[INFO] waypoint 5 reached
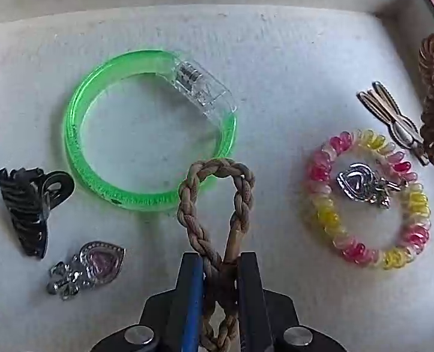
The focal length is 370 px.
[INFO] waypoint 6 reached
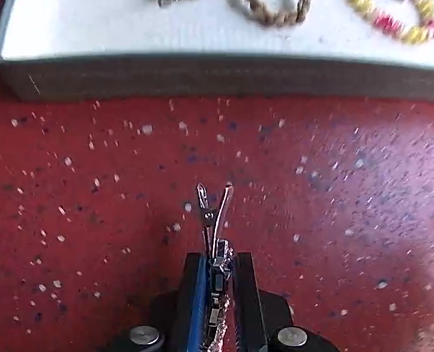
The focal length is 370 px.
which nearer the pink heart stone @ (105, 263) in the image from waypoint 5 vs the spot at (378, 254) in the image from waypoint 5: pink heart stone @ (105, 263) in the image from waypoint 5
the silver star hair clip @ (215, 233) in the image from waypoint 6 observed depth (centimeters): 13.8
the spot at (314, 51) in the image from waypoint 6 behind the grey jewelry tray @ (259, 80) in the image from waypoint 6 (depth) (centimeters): 2.4
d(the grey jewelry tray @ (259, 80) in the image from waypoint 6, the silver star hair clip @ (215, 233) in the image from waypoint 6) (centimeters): 6.5
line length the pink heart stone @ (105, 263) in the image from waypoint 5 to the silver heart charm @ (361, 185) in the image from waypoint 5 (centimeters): 11.8
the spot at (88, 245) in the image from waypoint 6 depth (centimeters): 13.7
